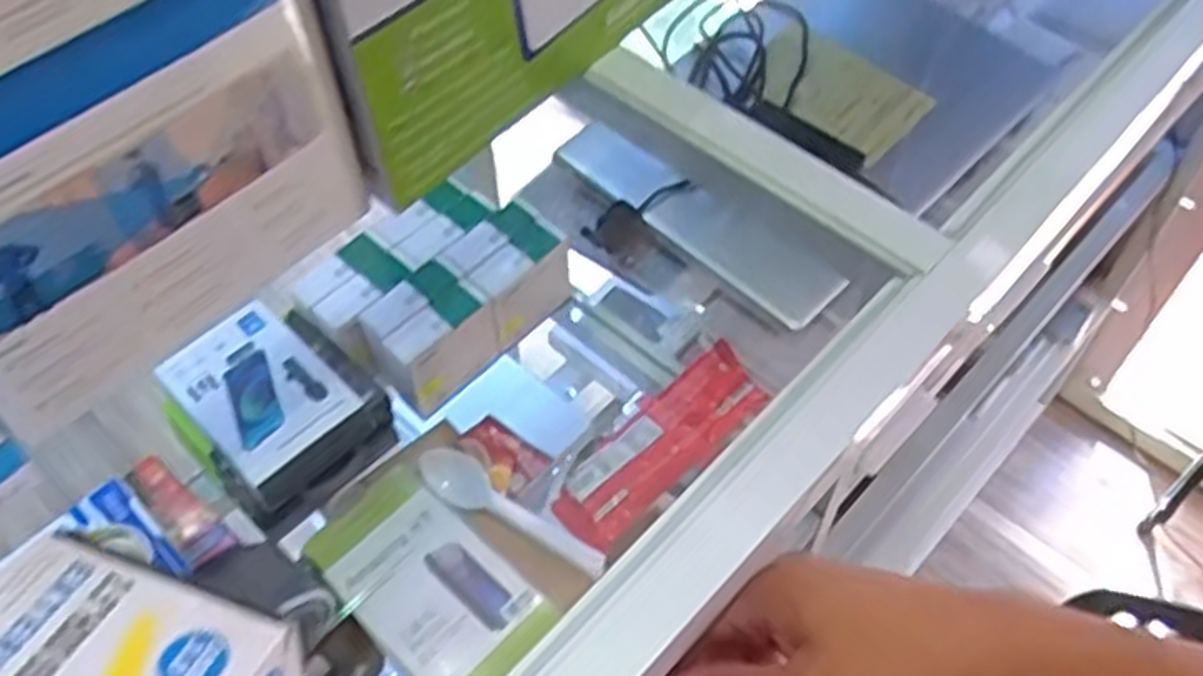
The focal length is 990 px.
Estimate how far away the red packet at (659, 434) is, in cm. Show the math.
Edge pixels: (566, 528), (746, 369)
Physical span parallel to the image plane: about 16.6 cm
Span in the image = sqrt((746 - 566)^2 + (528 - 369)^2) = 240 px
Distance = focal length * physical span / span in the image = 990 * 16.6 / 240 = 68.5 cm
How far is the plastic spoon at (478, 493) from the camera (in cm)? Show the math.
Edge pixels: (421, 455), (600, 573)
Physical span parallel to the image plane: about 14.3 cm
Span in the image = sqrt((600 - 421)^2 + (573 - 455)^2) = 214 px
Distance = focal length * physical span / span in the image = 990 * 14.3 / 214 = 66.2 cm
